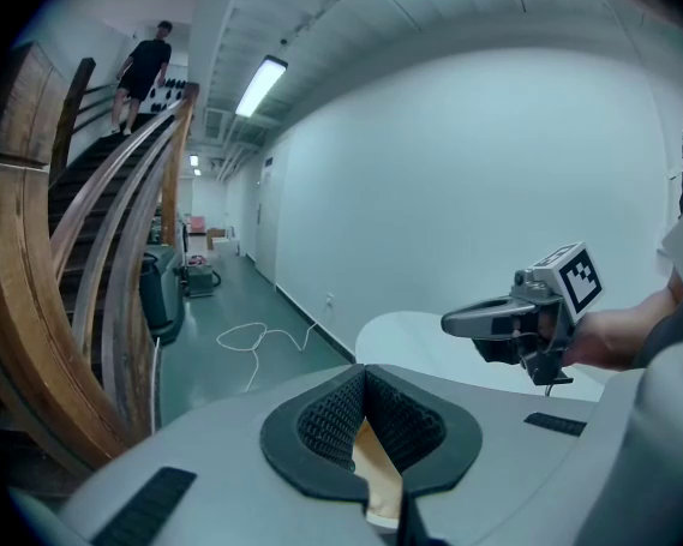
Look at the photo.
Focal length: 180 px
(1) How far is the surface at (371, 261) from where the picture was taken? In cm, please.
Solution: 114.5 centimetres
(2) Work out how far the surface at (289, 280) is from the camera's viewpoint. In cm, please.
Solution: 209.7 centimetres
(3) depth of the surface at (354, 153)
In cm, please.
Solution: 119.1 centimetres
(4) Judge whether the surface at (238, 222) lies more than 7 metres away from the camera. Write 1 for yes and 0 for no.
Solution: 0
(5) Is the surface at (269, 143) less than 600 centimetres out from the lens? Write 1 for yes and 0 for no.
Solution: 1
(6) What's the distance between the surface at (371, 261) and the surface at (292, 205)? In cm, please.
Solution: 128.5 centimetres
